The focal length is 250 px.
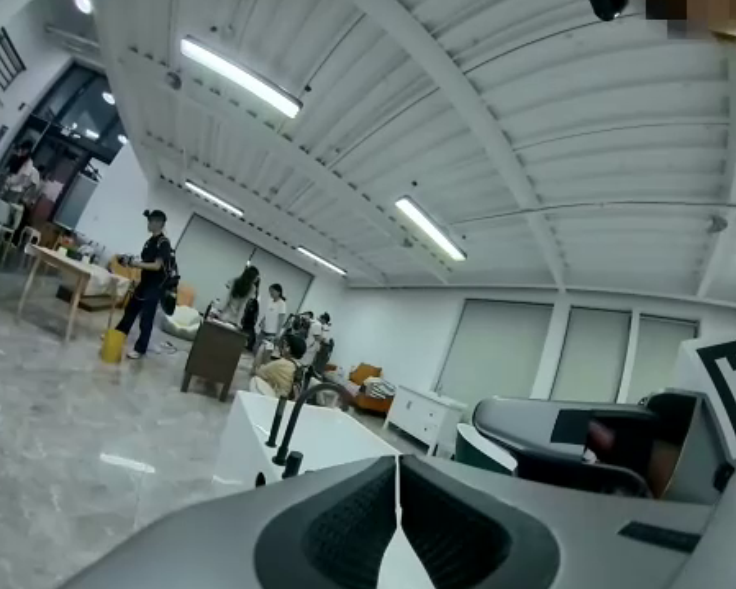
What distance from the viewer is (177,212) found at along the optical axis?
4.521 m

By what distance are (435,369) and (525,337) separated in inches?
62.10

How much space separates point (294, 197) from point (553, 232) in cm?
377.2

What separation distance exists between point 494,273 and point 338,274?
3552 millimetres

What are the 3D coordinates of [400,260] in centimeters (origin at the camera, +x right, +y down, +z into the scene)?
(62.7, -67.7, 480.0)

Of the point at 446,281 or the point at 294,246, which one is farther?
the point at 294,246

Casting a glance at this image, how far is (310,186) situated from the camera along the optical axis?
3.521m

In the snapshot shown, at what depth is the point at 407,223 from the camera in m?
3.527

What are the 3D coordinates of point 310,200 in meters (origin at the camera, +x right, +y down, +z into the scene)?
(-0.937, -1.527, 3.987)

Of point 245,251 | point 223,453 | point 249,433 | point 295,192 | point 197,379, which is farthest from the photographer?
point 245,251

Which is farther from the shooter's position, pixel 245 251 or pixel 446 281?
pixel 245 251

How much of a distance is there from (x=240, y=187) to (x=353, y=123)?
2.929m

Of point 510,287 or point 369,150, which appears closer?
point 369,150

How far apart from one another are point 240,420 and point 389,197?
293.1 centimetres

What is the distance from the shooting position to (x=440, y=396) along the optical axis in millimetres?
3564

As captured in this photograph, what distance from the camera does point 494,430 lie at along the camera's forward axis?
0.117 meters

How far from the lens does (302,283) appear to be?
554.4cm

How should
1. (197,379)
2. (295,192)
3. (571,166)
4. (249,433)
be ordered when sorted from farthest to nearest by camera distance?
(295,192) → (197,379) → (571,166) → (249,433)

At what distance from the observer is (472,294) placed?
4088mm

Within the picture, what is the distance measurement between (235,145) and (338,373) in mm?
4545

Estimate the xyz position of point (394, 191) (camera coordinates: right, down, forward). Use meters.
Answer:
(0.302, -1.274, 2.977)

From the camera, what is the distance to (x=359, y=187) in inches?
125.01

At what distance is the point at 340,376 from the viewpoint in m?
5.084
